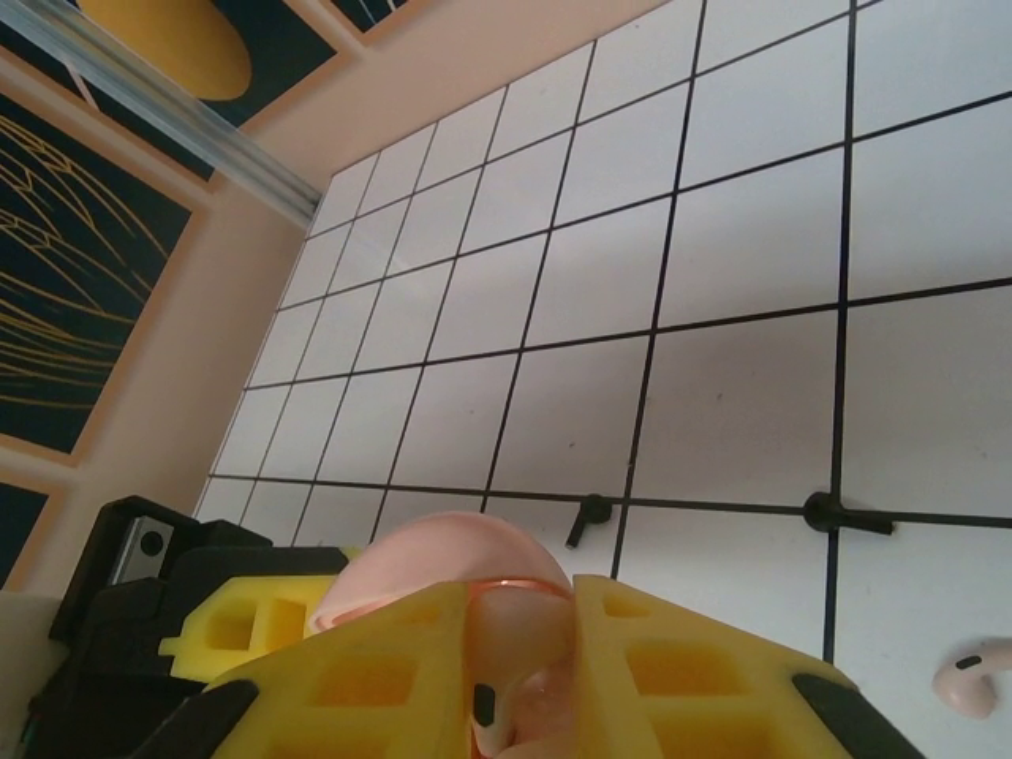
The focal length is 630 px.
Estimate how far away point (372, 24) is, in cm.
57.3
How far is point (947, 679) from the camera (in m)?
0.21
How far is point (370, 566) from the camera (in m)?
0.10
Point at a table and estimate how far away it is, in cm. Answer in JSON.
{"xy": [743, 237], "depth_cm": 34.6}
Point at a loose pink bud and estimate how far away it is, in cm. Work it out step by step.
Pixel: (971, 675)
Edge pixels: (957, 710), (986, 639)
Span in pixels = √((986 - 957)² + (710 - 639)²) = 77 px
Actual span ≈ 2.6 cm
Distance from the camera = focal length × actual span / span in pixels = 630 × 2.6 / 77 = 21.3 cm
